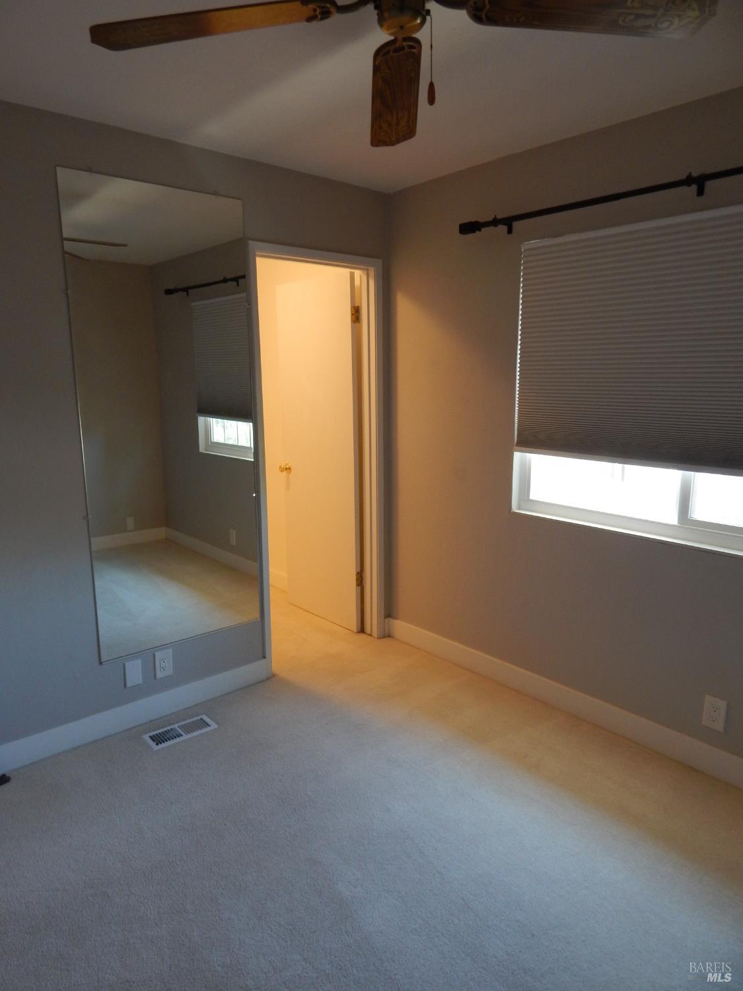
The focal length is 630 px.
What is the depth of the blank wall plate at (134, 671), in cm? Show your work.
Endpoints: (132, 659), (134, 686)
Physical size ≈ 11.8 cm
Size in pixels = √((134 - 132)² + (686 - 659)²) = 27 px
Depth = focal length × physical size / size in pixels = 630 × 11.8 / 27 = 275.3 cm
